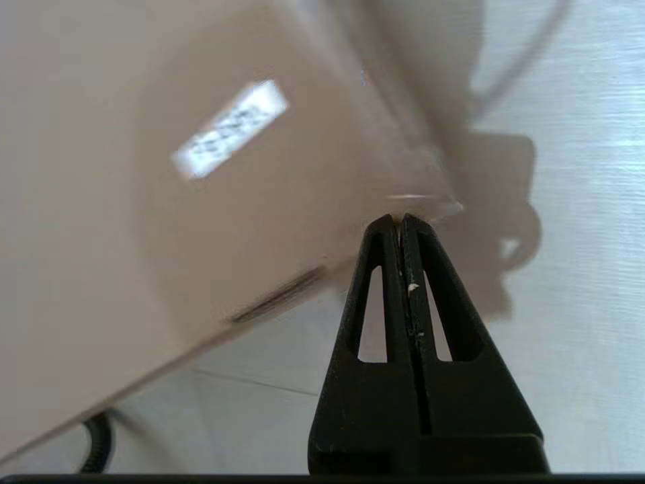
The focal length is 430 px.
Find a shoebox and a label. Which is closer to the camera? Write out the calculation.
Shoebox: pixel (99, 201), depth ≈ 26.7 cm
Label: pixel (230, 128), depth ≈ 21.5 cm
Comparison: 21.5 < 26.7
Closer to the camera: label
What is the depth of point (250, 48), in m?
0.20
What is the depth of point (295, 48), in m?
0.19
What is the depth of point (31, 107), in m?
0.25
